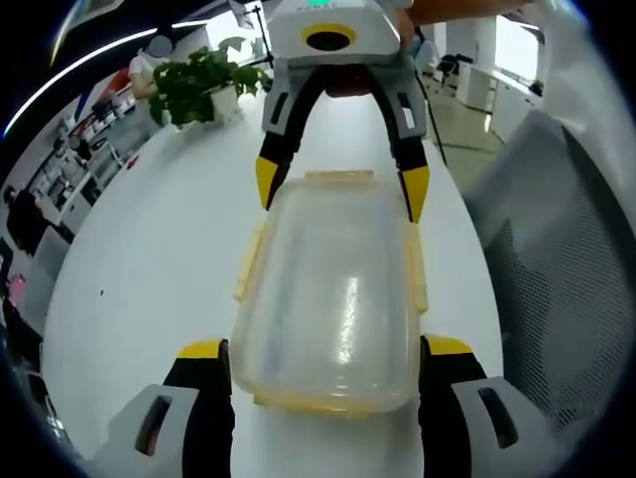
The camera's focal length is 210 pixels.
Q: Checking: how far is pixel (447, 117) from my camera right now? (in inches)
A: approx. 80.2 in
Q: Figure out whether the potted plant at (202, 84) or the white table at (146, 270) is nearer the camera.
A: the white table
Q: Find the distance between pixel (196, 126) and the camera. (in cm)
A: approx. 61.7 cm
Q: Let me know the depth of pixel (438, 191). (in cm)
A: approx. 25.4 cm
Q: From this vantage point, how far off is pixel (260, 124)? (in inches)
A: approx. 18.4 in
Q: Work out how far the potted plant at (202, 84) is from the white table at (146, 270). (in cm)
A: approx. 47.9 cm
